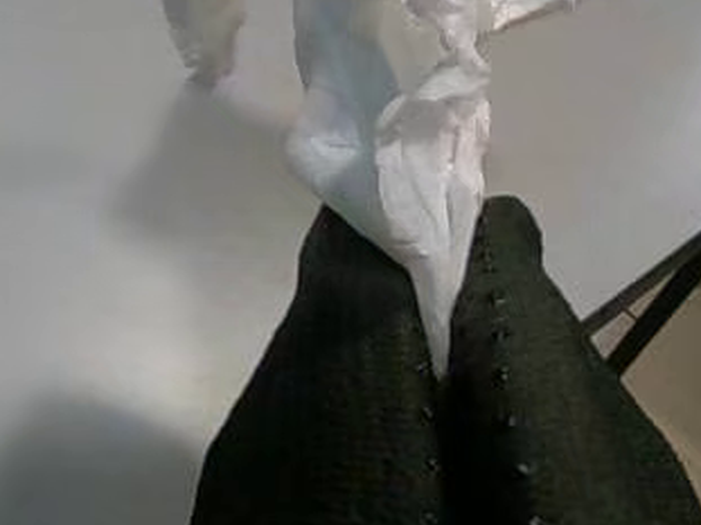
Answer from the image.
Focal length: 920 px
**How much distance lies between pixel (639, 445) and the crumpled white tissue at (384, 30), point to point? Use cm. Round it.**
4 centimetres

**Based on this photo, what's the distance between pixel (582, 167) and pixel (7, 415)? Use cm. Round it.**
14 centimetres

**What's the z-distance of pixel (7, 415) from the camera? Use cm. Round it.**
12 centimetres

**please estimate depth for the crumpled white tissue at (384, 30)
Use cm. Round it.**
9 centimetres

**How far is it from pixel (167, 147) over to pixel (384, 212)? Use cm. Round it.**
10 centimetres

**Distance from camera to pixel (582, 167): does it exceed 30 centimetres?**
no

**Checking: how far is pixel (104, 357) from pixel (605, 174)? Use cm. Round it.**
13 centimetres

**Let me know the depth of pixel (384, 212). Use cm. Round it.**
8 centimetres

